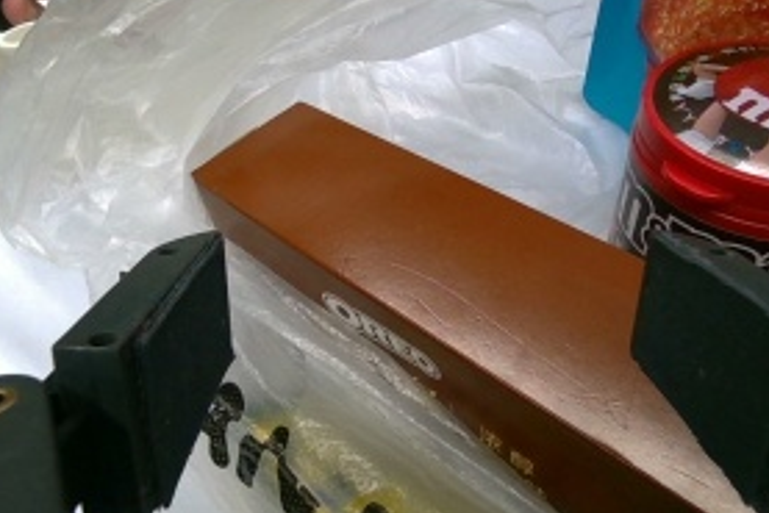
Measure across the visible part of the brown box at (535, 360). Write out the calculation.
Real size ≈ 5.5 cm
Edges: (474, 434), (625, 252)
Size in pixels = √((625 − 474)² + (434 − 252)²) = 236 px
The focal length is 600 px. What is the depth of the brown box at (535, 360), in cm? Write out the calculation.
Distance = focal length × real size ÷ size in pixels = 600 × 5.5 ÷ 236 = 14.0 cm
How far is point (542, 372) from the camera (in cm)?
12.4
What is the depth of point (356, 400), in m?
0.14
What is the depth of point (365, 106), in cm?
28.0
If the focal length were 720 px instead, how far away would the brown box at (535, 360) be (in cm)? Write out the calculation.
Distance = focal length × real size ÷ size in pixels = 720 × 5.5 ÷ 236 = 16.8 cm
